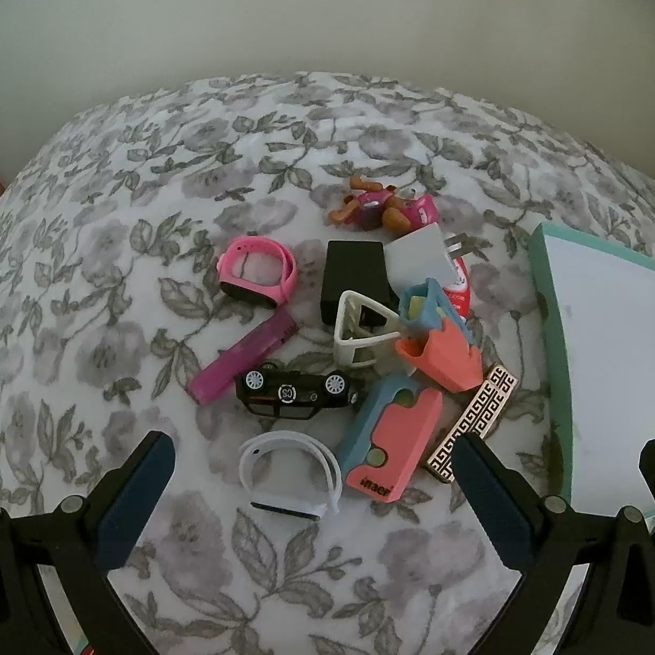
Which is nearer in depth, the black toy car near [269, 392] or the floral bedspread near [79, 314]?
a) the black toy car
b) the floral bedspread
Answer:
a
From this photo, how wide is the black toy car near [269, 392]?
a) 2.6 centimetres
b) 1.6 centimetres
c) 1.0 centimetres
Answer:
a
So how far is the floral bedspread near [79, 314] from the black toy car near [269, 392]?
a) 43.9 centimetres
b) 20.3 centimetres
c) 94.9 centimetres
d) 9.4 centimetres
Answer:
b
The length of the black toy car near [269, 392] is what?
a) 3.2 centimetres
b) 13.4 centimetres
c) 6.5 centimetres
d) 1.5 centimetres
Answer:
c
